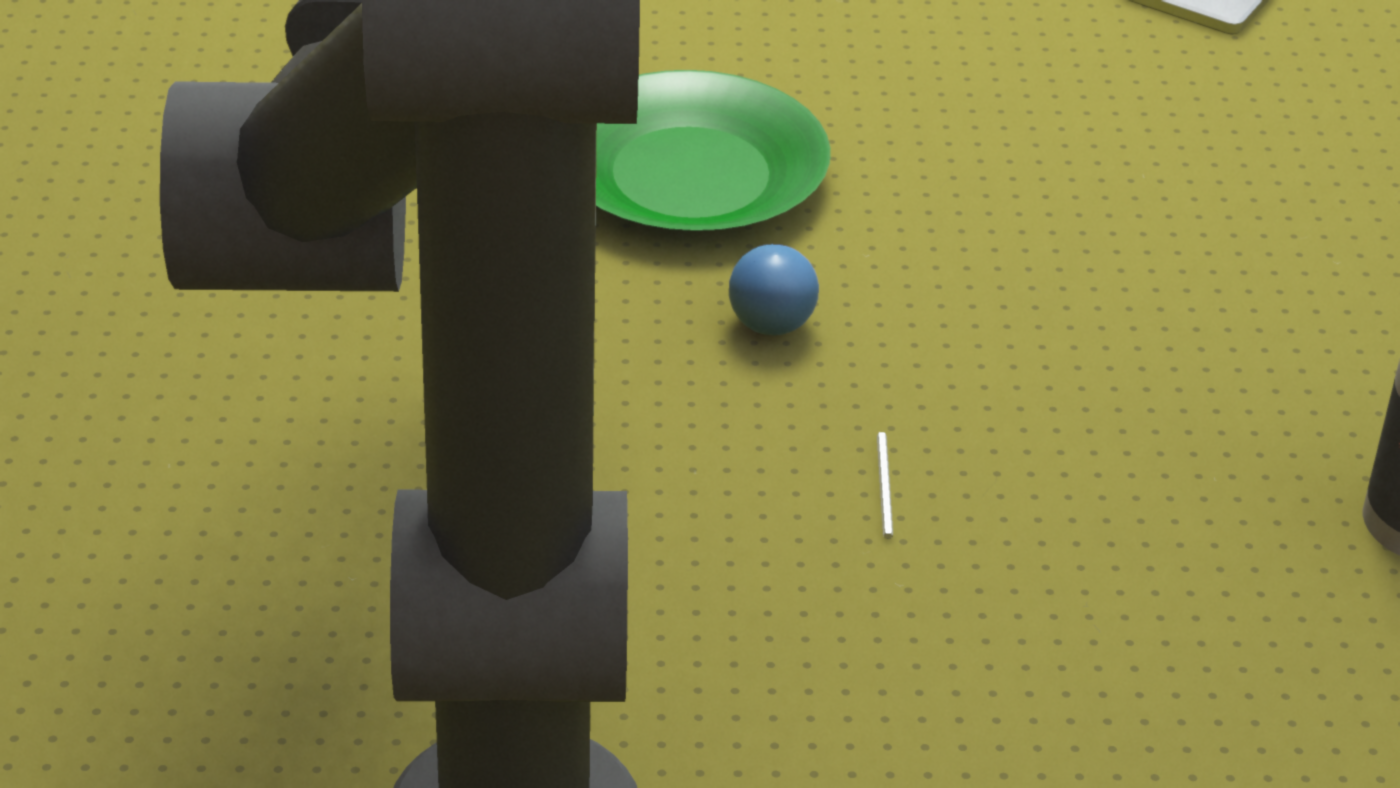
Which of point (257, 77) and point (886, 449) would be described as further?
point (257, 77)

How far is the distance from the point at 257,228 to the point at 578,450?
178mm

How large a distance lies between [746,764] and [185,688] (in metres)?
0.28

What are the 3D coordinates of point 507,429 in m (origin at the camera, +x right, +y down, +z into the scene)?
(-0.077, 0.014, 1.127)

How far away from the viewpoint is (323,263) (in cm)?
122.4

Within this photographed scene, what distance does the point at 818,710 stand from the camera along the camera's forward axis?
141.4 cm

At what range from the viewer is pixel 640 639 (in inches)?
57.04

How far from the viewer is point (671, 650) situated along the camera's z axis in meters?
1.44

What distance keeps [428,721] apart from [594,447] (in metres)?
0.22

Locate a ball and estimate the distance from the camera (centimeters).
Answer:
(773,289), 160.8 centimeters

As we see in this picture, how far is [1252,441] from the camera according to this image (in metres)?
1.58

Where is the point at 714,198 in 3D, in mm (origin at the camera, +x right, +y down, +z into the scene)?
(9, -120, 1738)

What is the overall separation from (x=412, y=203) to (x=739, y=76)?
0.23 m

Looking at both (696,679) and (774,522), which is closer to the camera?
(696,679)

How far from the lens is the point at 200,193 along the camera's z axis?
1.21 meters

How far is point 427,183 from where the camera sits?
1.08 meters

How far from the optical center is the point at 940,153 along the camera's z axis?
1.79m

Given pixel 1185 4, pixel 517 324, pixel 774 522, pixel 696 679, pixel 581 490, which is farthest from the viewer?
pixel 1185 4
